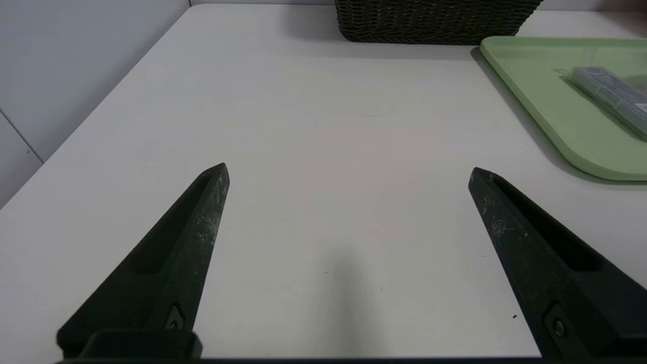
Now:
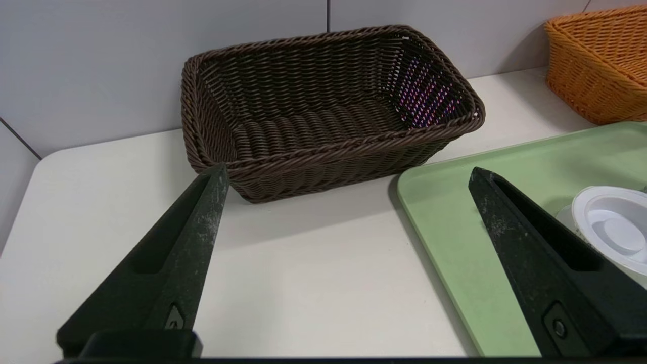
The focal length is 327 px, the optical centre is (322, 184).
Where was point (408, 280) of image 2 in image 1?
[483, 94]
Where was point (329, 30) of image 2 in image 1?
out of view
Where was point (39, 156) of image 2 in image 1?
[190, 3]
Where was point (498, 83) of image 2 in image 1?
[597, 15]
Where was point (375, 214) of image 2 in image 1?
[458, 60]
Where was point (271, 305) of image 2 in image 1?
[358, 86]
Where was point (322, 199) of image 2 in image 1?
[411, 48]
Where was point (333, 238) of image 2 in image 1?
[417, 66]
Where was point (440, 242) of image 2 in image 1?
[517, 80]
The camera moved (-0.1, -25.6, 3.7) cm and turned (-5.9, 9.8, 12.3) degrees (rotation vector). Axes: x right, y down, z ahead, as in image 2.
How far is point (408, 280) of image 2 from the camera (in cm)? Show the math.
Same point in image 1: (483, 94)
Lens distortion: small
With the camera's turn undone = (483, 94) rotated by (5.9, -9.8, -12.3) degrees = (398, 37)
Shift in y = 37 − 280 = -243 px
Pixels from centre = 37 − 184 = -147 px
Depth = (focal length × move down − pixels from centre × move ahead) ÷ shift = (327 × (-25.6) − (-147) × 3.7) ÷ (-243) = (-8371.2 − (-543.9)) ÷ (-243) = -7827.3 ÷ (-243) = 32.2 cm
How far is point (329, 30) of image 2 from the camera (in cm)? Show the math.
Same point in image 1: out of view, so can't triangulate
Depth by eye ≈ 41.7 cm
